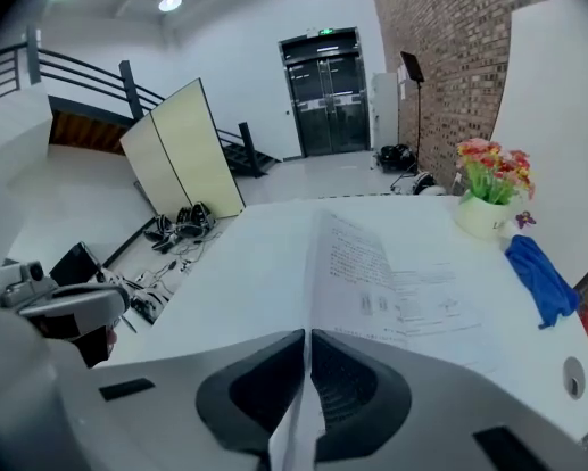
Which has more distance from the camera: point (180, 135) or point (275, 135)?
Point (275, 135)

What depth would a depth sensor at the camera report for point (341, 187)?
Approx. 2.59 m

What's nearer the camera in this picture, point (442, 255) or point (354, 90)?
Point (442, 255)

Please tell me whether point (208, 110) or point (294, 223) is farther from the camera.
Point (208, 110)

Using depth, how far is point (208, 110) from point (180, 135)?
Approx. 0.53 m

